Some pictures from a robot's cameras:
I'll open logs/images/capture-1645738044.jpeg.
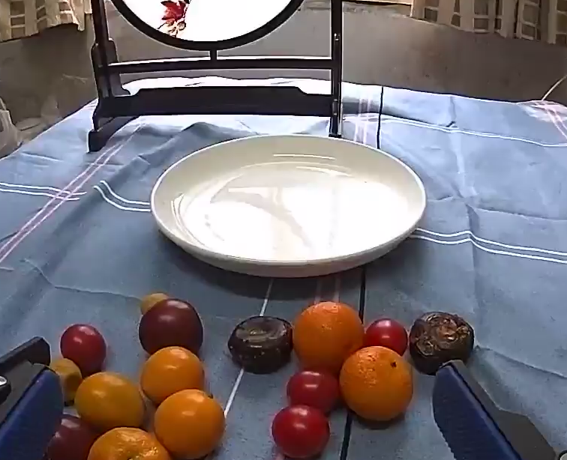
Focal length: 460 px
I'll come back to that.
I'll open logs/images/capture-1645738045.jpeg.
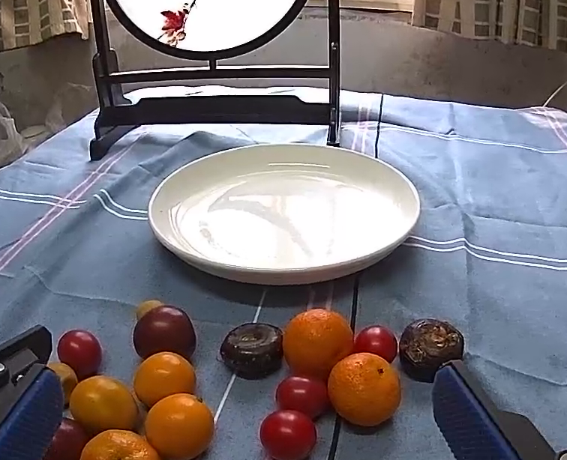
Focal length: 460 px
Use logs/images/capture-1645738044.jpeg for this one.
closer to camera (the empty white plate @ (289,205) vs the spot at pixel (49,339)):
spot at pixel (49,339)
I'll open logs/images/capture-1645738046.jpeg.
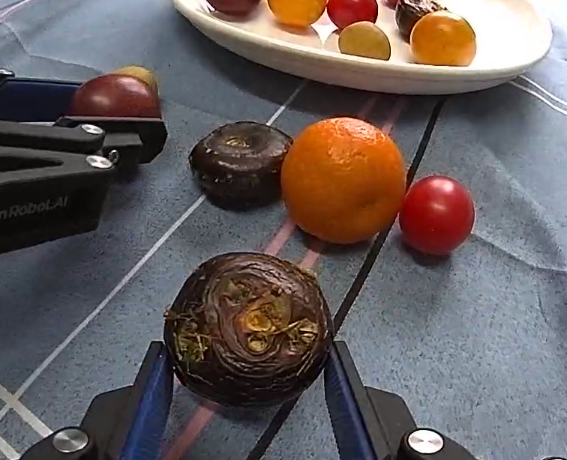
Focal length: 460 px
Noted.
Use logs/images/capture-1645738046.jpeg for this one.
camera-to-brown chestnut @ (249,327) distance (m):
0.110
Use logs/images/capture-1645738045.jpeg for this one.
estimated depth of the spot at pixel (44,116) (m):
1.439
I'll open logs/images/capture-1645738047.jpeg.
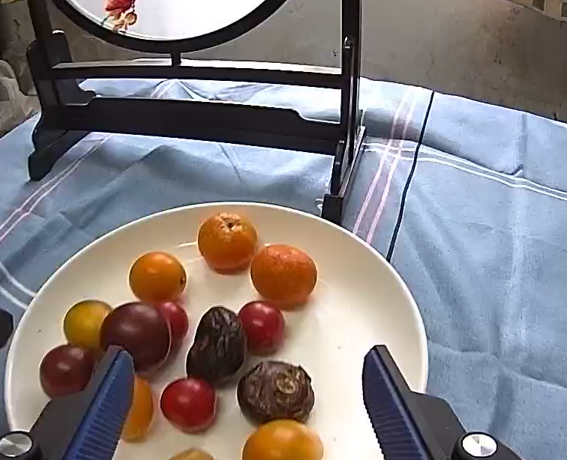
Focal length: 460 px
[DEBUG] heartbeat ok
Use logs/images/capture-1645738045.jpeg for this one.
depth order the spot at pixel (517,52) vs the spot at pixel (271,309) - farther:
spot at pixel (517,52)
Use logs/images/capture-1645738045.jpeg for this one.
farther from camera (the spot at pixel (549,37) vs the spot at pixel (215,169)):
spot at pixel (549,37)
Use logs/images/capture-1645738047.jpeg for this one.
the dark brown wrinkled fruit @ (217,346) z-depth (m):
0.248
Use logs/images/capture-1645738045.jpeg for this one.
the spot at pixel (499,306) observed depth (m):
0.338
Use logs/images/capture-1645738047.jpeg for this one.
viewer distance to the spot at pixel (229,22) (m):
0.384
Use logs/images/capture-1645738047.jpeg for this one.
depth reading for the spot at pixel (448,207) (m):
0.407
